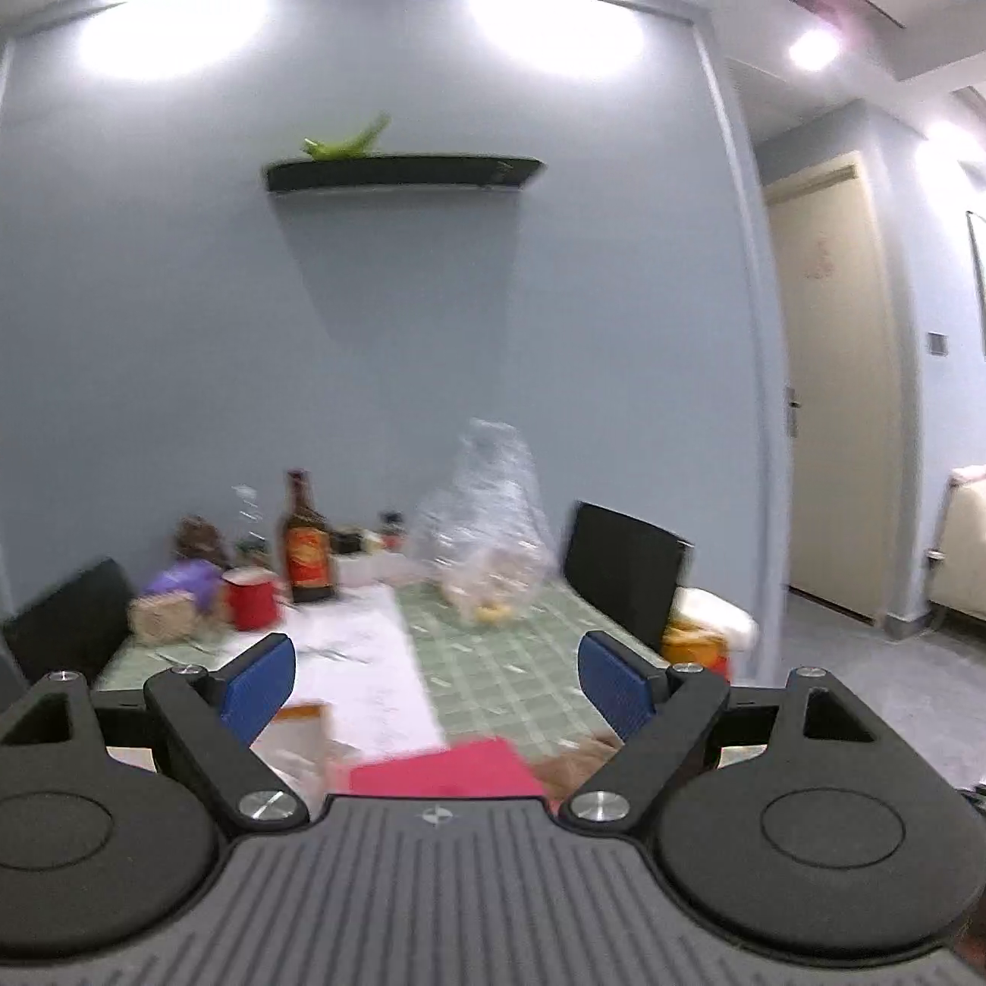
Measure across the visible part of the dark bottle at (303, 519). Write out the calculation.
Actual span ≈ 24.6 cm
Edges: (300, 470), (310, 601)
Span in pixels = √((310 − 300)² + (601 − 470)²) = 131 px
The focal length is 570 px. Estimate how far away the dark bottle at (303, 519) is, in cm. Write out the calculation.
Distance = focal length × actual span / span in pixels = 570 × 24.6 / 131 = 107.0 cm
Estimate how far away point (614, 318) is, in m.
1.274
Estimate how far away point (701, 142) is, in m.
1.244
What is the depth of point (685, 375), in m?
1.337
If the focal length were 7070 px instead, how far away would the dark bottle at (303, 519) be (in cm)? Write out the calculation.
Distance = focal length × actual span / span in pixels = 7070 × 24.6 / 131 = 1327.6 cm
